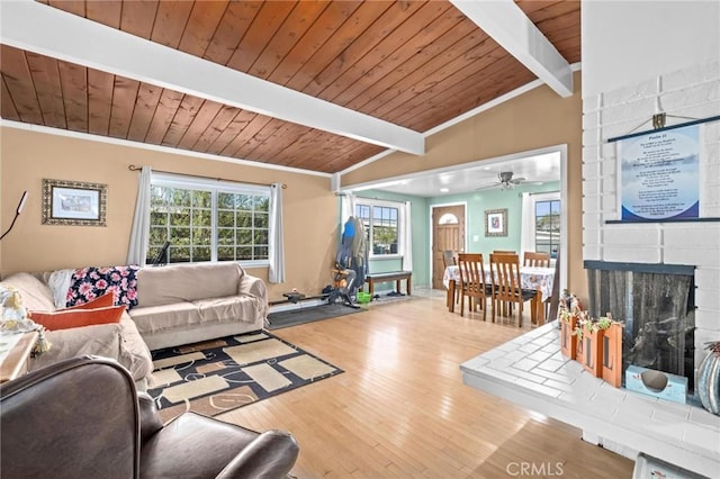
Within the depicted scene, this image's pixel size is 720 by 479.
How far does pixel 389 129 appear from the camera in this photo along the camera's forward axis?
402 cm

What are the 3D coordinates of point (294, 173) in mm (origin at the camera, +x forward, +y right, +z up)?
(5457, -1092, 1092)

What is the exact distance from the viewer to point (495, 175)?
517 centimetres

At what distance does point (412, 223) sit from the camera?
7.56 meters

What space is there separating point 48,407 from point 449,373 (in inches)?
109

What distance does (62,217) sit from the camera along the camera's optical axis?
11.8ft

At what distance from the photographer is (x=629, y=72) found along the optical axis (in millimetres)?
1652

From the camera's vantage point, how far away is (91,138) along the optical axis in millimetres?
3721

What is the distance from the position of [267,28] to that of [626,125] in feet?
7.40

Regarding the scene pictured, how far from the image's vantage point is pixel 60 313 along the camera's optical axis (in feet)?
6.85

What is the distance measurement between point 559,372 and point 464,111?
3.08m

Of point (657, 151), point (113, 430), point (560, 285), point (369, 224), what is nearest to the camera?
point (113, 430)

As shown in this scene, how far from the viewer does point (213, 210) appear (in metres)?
4.75

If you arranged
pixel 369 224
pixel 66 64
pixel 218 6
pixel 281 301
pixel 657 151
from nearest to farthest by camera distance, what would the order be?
pixel 657 151 < pixel 218 6 < pixel 66 64 < pixel 281 301 < pixel 369 224

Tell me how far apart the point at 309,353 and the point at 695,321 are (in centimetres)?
286

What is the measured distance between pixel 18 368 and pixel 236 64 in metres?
2.43

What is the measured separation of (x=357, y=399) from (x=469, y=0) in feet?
8.69

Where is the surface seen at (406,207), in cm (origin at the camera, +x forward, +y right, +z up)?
(746, 106, 73)

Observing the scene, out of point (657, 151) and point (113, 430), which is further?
point (657, 151)

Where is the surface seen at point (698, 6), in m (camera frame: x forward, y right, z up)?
(1.44, 1.48, 1.02)

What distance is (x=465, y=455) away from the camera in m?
1.80
